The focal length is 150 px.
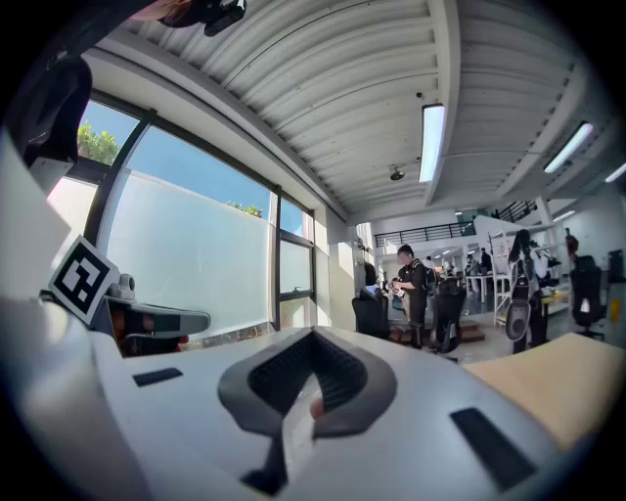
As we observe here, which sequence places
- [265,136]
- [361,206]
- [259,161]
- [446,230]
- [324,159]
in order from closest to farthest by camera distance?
[265,136]
[259,161]
[324,159]
[361,206]
[446,230]

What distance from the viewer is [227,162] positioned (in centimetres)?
125.6

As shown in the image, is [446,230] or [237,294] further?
[446,230]

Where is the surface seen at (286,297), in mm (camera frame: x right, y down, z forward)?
(-357, 588, 1837)

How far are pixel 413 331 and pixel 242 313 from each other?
1985 millimetres

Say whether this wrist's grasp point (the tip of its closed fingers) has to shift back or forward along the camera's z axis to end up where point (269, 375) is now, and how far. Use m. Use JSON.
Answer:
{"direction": "back", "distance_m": 0.045}

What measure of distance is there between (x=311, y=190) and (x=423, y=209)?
228.5 cm

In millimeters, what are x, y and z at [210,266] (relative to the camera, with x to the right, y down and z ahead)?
(-901, 124, 1135)

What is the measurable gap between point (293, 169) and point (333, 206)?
3.879 ft

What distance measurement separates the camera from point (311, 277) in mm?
2398

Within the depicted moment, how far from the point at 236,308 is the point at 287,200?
1.57 meters

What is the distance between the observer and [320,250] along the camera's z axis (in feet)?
8.04

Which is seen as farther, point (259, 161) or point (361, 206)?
point (361, 206)

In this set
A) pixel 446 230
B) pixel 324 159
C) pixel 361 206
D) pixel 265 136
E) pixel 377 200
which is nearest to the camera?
pixel 265 136

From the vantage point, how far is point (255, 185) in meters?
1.64

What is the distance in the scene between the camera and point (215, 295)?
1.14 m

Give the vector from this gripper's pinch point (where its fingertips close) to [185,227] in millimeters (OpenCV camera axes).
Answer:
(-1031, -255, 856)

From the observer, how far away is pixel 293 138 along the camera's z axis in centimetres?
143.6

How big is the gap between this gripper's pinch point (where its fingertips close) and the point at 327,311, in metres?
2.31

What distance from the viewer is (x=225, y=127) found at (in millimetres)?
942

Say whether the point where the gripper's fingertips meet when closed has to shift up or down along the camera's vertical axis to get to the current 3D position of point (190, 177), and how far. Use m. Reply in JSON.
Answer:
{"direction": "up", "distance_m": 0.709}

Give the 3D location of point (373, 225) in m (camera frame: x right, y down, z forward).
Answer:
(2.832, -1.285, 6.693)

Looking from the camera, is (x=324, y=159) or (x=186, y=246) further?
(x=324, y=159)

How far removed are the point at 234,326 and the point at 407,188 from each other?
10.843 ft

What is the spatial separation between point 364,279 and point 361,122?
234.6 centimetres

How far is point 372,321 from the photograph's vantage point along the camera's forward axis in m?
1.73

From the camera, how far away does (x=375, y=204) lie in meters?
2.97
